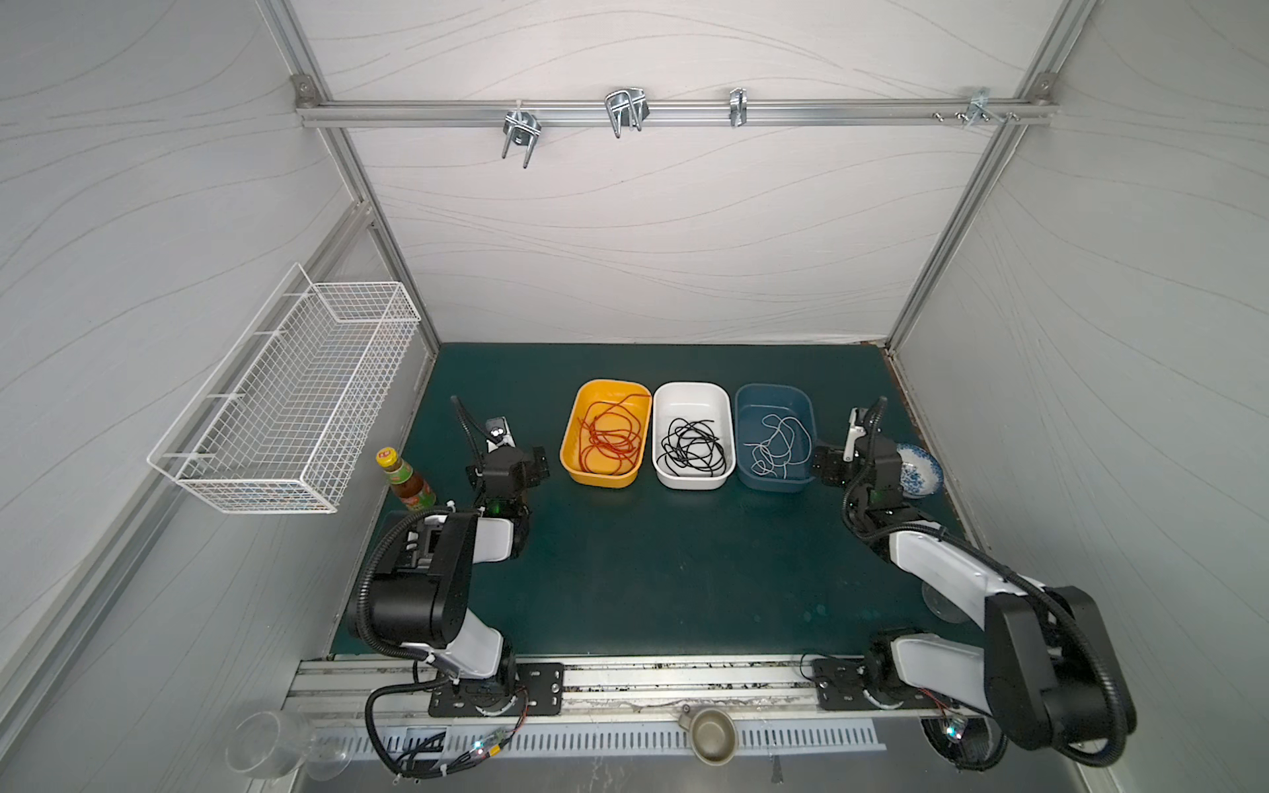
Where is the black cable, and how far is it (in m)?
(689, 444), 1.024 m
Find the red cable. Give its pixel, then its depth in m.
(612, 437), 1.056 m
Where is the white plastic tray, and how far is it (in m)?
(694, 422), 1.067 m
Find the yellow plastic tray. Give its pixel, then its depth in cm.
(605, 432), 105.7 cm
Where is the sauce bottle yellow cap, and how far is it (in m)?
(409, 488), 0.856 m
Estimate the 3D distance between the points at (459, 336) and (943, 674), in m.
1.167
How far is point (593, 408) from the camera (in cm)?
107.6
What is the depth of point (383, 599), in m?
0.449
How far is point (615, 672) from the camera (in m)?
0.770
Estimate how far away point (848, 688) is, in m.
0.746
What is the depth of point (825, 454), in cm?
82.1
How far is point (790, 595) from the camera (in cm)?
84.8
